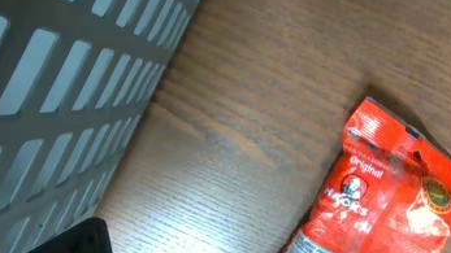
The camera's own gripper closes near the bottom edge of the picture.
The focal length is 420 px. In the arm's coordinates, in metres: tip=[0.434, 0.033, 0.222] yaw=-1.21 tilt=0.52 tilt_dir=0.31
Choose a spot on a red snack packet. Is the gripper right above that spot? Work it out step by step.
Red snack packet: at (398, 201)
Spot straight below the gripper: (274, 157)
Error right in the image ≈ 0.085 m
Error up in the image ≈ -0.027 m
Image right, in the arm's axes = (cos(yaw), sin(yaw)) = (cos(-1.21), sin(-1.21)) = (0.353, -0.936)
Image up, in the arm's axes = (-sin(yaw), cos(yaw)) = (0.936, 0.353)
Move = error right × image right + error up × image up = 0.085 × (0.353, -0.936) + (-0.027) × (0.936, 0.353) = (0.005, -0.089) m
Target = tip + move = (0.434, 0.033) + (0.005, -0.089) = (0.439, -0.056) m
Length of the move = √(0.005² + (-0.089)²) = 0.089 m
Lined up (within 0.02 m)? 0.089 ≥ 0.02, so no
